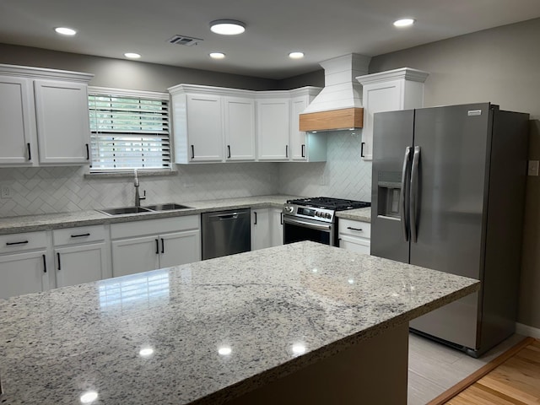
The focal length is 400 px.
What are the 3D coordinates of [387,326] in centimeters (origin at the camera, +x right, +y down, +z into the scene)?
(37, 38, 124)

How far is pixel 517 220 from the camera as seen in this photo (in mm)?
3041

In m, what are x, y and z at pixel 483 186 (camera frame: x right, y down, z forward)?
(1.43, -0.11, 2.66)

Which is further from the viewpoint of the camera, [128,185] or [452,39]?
[128,185]

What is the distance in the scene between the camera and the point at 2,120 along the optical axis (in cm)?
325

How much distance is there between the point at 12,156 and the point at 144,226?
1216mm

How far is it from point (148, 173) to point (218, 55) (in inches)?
57.3

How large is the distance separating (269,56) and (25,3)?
2.15 metres

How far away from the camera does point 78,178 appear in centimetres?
396

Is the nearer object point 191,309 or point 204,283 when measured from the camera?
point 191,309

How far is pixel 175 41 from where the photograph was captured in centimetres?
344

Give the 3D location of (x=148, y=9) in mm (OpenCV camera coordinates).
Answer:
(-814, -1296, 2684)

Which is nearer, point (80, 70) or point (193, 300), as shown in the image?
point (193, 300)

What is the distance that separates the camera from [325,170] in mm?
4727

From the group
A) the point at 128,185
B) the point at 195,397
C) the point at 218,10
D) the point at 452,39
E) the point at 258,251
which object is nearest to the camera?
the point at 195,397

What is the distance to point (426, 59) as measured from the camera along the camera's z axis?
3627 millimetres

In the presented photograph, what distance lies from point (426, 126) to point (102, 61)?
3.15 metres

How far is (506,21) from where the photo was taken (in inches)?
118

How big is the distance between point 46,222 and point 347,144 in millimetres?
3026

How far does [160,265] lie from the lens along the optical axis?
3871 millimetres

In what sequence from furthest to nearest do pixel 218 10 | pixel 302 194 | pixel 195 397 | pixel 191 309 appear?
pixel 302 194 → pixel 218 10 → pixel 191 309 → pixel 195 397

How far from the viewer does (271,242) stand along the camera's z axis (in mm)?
4586

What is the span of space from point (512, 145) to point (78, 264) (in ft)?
11.7
